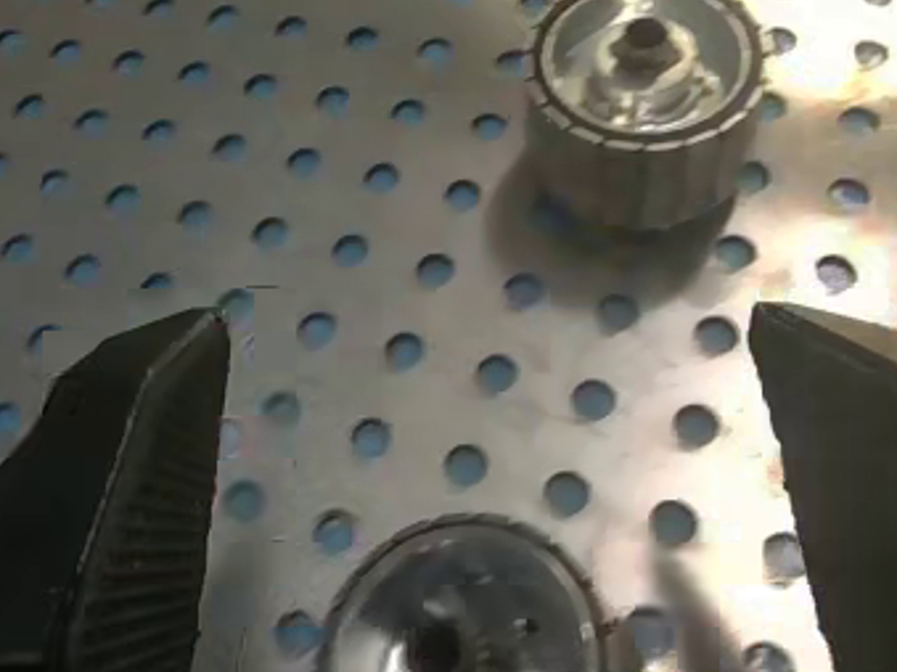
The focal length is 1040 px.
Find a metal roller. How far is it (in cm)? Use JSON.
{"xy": [649, 59], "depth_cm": 15.3}
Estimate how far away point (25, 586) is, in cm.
6.4
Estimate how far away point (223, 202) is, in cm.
18.4
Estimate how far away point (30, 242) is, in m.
0.188
